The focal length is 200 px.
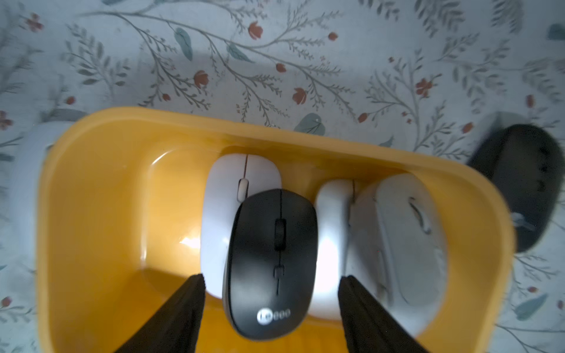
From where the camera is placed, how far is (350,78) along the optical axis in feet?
0.511

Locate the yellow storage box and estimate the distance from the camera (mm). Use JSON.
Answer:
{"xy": [91, 183], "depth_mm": 116}

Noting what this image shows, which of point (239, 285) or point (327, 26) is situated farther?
point (327, 26)

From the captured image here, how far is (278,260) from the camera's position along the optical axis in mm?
115

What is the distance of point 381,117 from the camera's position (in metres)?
0.160

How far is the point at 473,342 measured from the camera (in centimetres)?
11.2

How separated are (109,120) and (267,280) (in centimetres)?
11.2

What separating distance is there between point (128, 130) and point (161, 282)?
4.99 inches

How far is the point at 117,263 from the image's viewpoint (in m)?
0.147

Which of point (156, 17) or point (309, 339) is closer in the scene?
point (156, 17)

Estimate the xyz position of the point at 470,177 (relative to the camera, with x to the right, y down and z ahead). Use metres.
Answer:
(0.098, 0.002, 0.099)

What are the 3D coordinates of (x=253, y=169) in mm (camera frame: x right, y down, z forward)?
(-15, -2, 140)

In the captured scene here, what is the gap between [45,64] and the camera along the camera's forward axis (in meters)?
0.153

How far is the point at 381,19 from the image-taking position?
15.1cm

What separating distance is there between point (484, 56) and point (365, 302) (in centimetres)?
20.2

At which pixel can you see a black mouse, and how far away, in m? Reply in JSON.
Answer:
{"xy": [272, 259], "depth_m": 0.114}

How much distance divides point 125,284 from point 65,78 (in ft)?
0.517

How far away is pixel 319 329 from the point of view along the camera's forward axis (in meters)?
0.176

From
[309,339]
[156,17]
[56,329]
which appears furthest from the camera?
[309,339]
